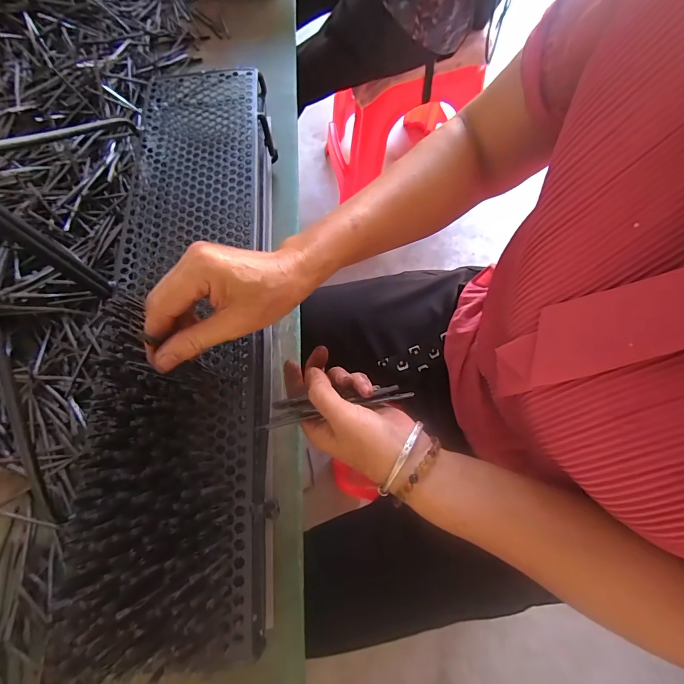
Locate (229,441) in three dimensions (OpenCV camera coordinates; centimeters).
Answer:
(-9.5, 8.2, 29.6)

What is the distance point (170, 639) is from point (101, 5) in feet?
2.799

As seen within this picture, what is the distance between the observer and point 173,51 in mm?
560

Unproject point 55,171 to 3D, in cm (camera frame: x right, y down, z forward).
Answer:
(-36.5, -21.7, 42.9)

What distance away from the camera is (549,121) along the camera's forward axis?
244 millimetres

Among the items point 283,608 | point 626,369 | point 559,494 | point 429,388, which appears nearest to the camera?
point 626,369

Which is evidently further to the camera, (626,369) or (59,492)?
(59,492)

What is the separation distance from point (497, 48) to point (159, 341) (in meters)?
0.943

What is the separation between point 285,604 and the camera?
1.089 feet

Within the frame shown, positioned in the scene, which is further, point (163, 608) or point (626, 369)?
point (163, 608)

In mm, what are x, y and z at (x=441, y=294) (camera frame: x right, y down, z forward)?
(123, -61, 452)

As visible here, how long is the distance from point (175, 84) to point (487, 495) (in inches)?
22.10

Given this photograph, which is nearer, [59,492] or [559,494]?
[559,494]

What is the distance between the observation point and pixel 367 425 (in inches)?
10.35

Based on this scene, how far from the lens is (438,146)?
0.991 feet

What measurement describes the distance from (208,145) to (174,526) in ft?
1.269

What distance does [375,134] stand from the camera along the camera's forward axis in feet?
2.933

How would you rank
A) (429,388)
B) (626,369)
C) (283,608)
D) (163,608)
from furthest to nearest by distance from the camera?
(429,388) → (283,608) → (163,608) → (626,369)

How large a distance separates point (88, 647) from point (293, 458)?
0.198m

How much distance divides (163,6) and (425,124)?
3.228 ft

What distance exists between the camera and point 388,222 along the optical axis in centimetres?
30.0

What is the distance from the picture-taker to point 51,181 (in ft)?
1.393

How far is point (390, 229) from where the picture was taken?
306 mm
